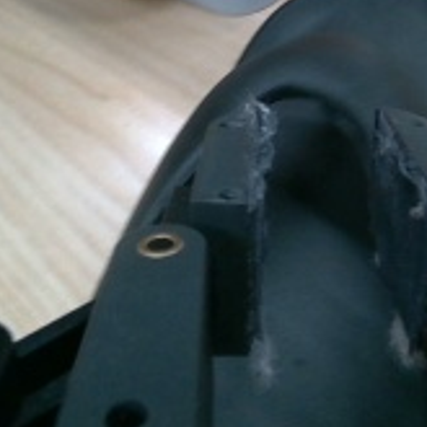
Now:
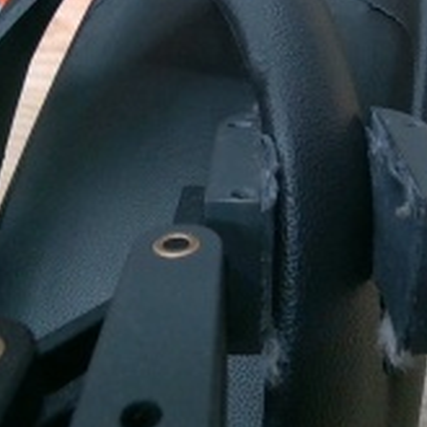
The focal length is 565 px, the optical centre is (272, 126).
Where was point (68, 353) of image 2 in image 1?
on the gripper
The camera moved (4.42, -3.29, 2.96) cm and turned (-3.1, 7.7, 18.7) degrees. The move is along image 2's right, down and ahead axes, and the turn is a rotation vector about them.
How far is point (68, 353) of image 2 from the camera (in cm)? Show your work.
In image 1: it moves with the camera, so can't triangulate
Estimated depth ~ 6.5 cm
